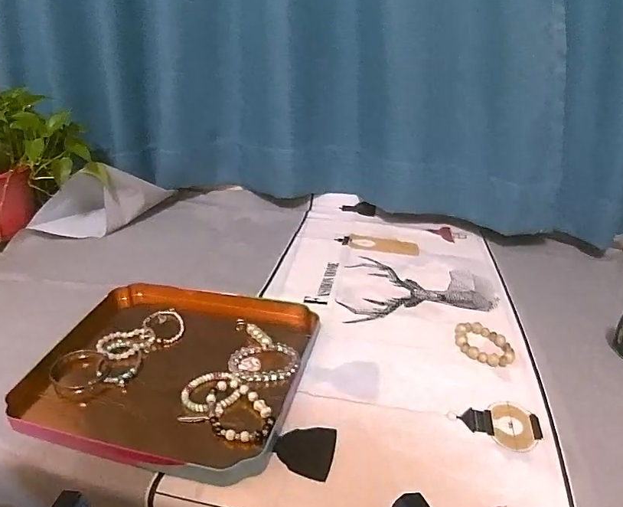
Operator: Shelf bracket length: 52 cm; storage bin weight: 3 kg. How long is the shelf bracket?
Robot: The shelf bracket is 52 cm long.
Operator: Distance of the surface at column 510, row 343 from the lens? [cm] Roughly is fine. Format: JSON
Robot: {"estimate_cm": 50}
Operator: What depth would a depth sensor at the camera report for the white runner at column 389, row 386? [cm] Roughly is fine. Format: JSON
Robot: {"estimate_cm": 42}
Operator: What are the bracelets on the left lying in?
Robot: The shiny orange-brown tray
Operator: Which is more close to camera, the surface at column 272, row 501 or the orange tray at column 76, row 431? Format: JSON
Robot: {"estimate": "surface at column 272, row 501"}
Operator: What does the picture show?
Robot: A shiny tray of beaded bracelets sits on a table with a printed white runner, with one more bracelet on the runner, a potted plant to the left and a blue curtain behind.
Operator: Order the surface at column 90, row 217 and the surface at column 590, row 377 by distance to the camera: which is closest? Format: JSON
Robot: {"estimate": "surface at column 590, row 377"}
